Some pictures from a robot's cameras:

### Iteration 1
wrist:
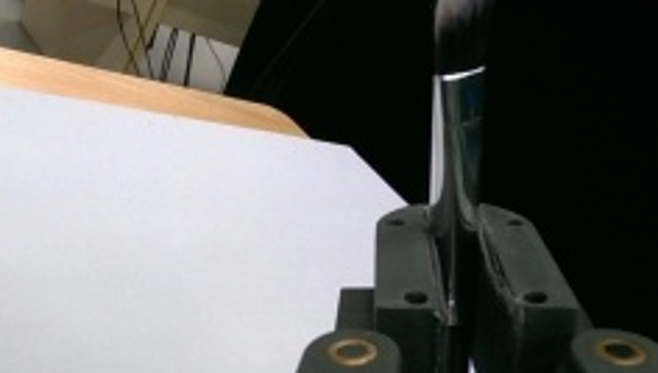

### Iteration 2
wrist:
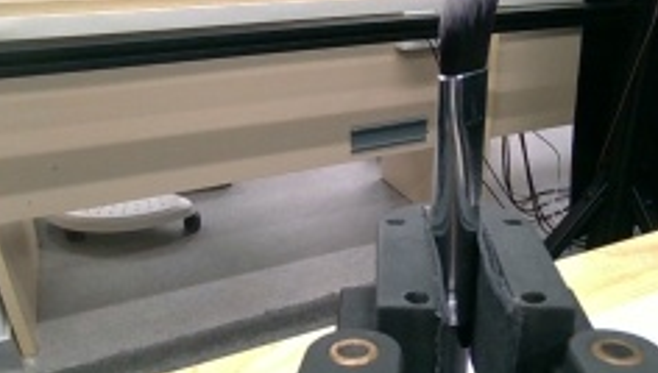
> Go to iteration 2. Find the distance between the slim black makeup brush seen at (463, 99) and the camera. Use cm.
8.9 centimetres
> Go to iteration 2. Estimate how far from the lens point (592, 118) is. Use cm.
136.2 centimetres
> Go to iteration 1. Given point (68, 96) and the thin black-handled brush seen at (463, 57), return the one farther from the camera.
point (68, 96)
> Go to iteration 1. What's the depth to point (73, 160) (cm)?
34.0 centimetres
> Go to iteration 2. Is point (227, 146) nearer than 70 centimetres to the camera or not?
no
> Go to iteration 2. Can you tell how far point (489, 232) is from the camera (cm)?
9.4 centimetres
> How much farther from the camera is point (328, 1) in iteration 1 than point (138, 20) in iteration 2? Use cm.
21.2 centimetres
